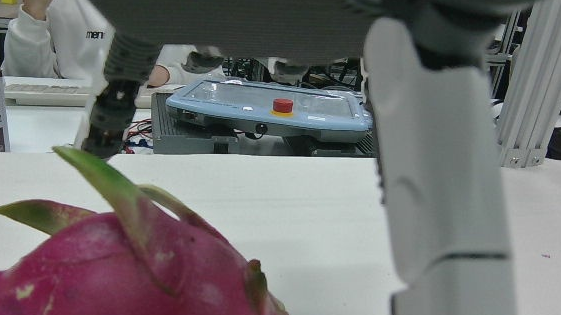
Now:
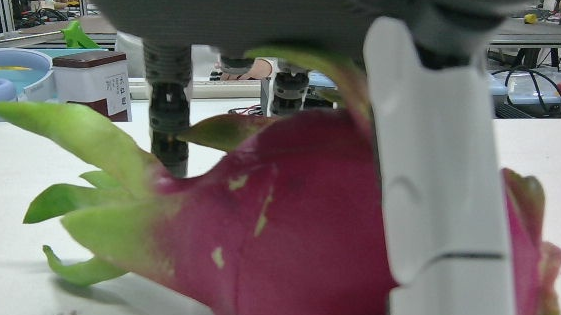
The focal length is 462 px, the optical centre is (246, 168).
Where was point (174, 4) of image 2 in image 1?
on the gripper
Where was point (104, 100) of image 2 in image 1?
out of view
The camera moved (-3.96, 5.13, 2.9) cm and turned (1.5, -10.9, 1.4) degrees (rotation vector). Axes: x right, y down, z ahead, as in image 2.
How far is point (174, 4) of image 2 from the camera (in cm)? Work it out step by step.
In image 1: it moves with the camera, so can't triangulate
Depth by eye ≈ 9.0 cm
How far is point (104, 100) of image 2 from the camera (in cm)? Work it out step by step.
In image 1: out of view, so can't triangulate
Depth by eye ≈ 60.6 cm
